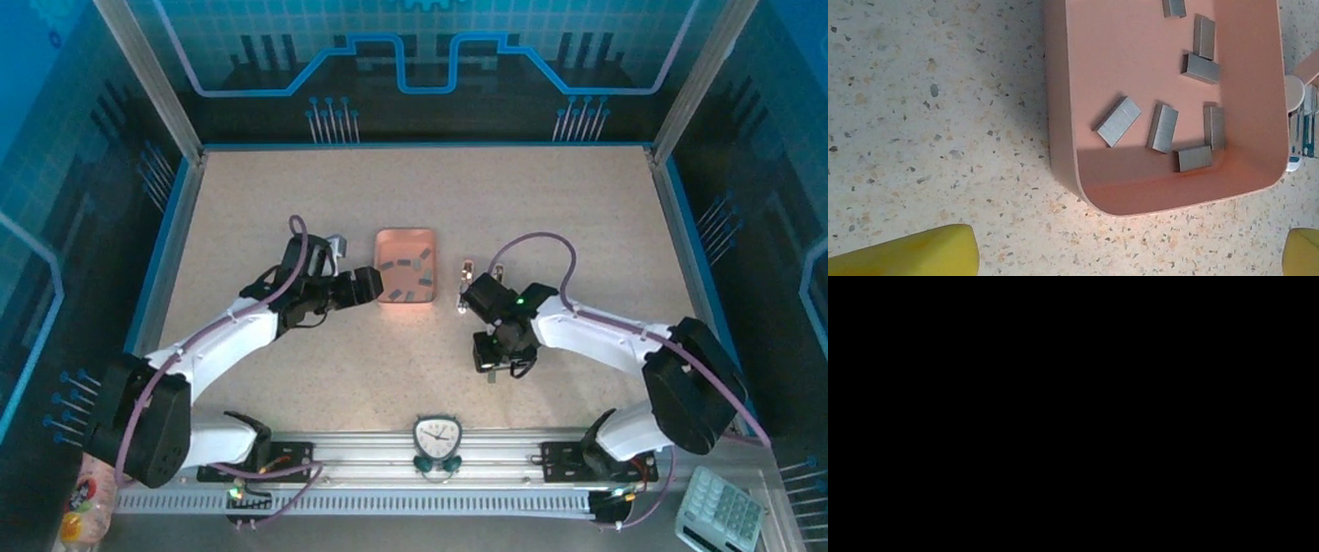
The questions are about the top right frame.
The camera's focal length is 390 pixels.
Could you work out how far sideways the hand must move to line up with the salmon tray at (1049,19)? 36 millimetres left.
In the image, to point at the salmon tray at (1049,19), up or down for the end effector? Up.
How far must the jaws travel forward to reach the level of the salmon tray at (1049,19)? 104 millimetres.
